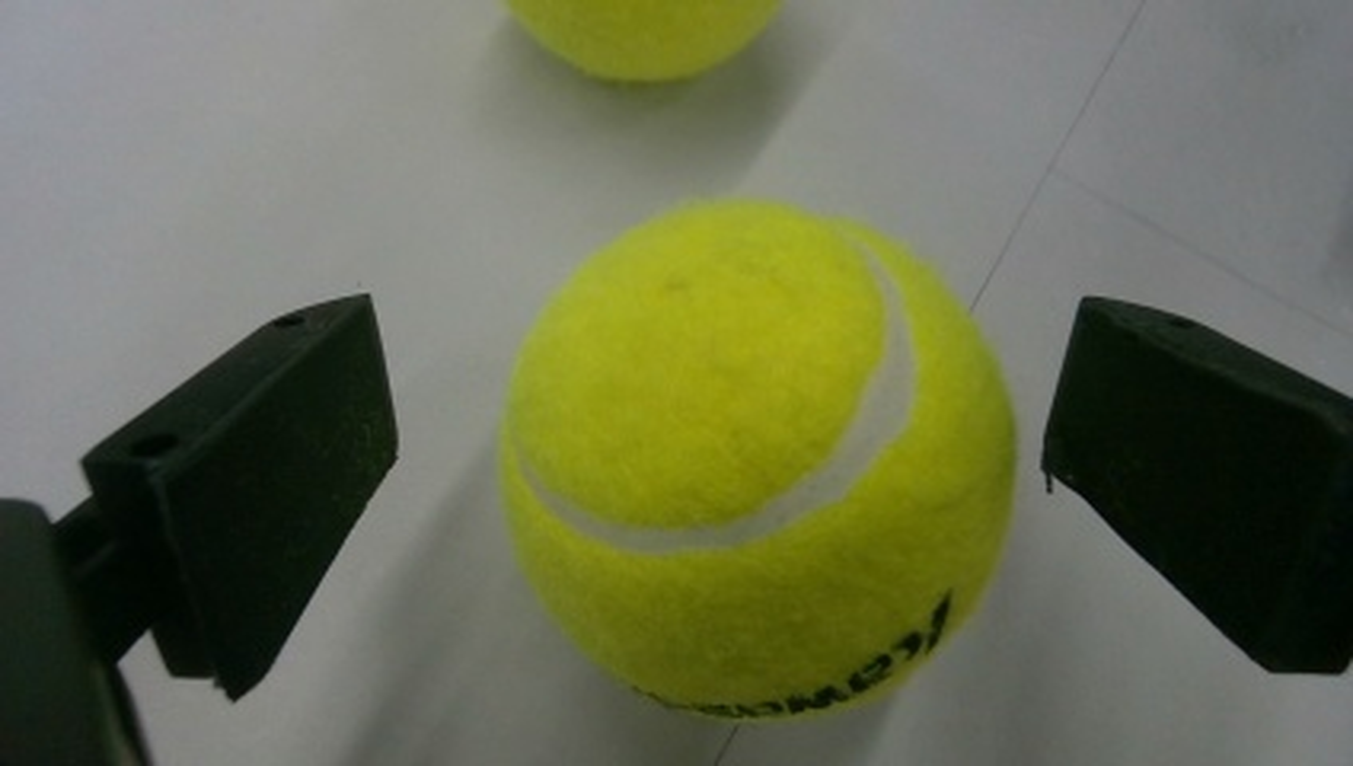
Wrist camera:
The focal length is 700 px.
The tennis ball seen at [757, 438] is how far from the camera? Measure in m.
~0.064 meters
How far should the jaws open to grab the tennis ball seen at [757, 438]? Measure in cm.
~5.3 centimeters
